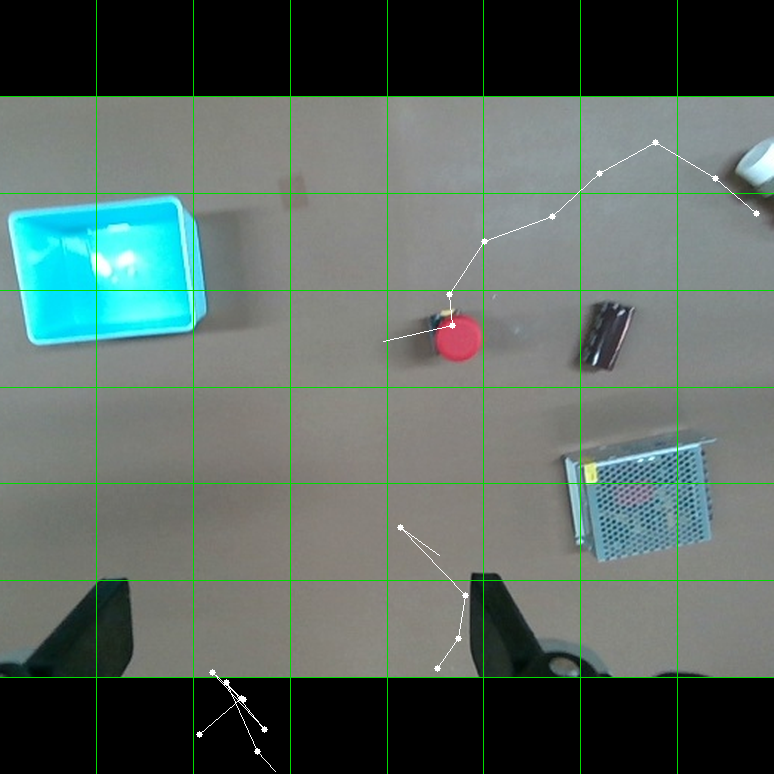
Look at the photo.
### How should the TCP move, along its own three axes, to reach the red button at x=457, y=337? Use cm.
Right 10.6 centimeters, up 6.3 centimeters, forward 31.5 centimeters

